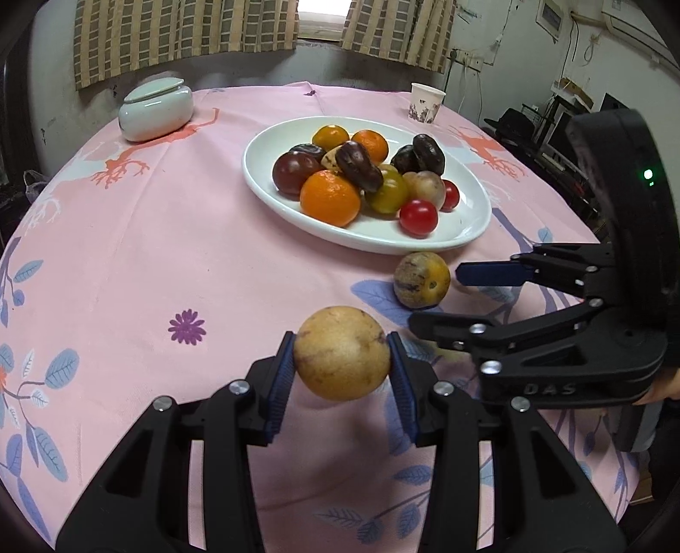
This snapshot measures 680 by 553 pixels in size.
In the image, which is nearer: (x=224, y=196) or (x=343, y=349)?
(x=343, y=349)

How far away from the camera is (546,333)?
0.290ft

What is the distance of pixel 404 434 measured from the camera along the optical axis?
0.125 m

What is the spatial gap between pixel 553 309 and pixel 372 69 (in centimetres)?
113.9

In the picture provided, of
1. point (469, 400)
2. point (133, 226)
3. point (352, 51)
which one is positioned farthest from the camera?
point (352, 51)

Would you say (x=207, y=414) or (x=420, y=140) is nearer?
(x=207, y=414)

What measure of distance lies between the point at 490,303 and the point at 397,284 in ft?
0.308

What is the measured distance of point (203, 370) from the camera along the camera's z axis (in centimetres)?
12.9

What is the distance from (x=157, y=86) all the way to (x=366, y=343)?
46.7cm

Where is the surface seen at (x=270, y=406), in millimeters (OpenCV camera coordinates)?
(-21, 41, 73)

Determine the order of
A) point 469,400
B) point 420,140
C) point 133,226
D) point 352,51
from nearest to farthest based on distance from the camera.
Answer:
point 469,400, point 133,226, point 420,140, point 352,51

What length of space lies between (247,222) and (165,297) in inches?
3.60

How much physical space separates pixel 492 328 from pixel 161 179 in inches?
12.58

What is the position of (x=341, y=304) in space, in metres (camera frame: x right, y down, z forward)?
(0.001, 0.019, 0.176)

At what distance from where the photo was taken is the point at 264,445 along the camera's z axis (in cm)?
6.6

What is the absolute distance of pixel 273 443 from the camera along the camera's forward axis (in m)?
0.112

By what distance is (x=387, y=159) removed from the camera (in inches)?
12.11

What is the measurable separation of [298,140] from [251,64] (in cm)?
84.3

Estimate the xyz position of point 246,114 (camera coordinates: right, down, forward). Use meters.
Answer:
(-0.155, -0.268, 0.360)

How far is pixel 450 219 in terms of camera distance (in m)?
0.246

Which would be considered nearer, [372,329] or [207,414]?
[207,414]

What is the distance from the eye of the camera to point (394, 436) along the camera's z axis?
124 mm

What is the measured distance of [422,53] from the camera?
723 mm
